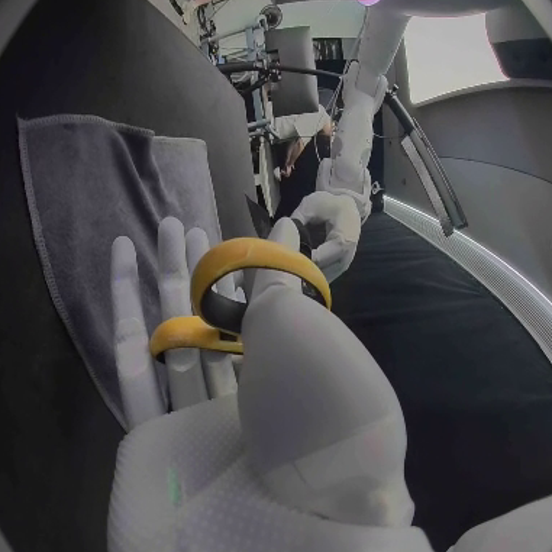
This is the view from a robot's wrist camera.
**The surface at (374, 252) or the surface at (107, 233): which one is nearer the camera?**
the surface at (107, 233)

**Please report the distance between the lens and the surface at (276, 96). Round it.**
approximately 1.2 m

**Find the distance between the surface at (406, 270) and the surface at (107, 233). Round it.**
approximately 1.7 m

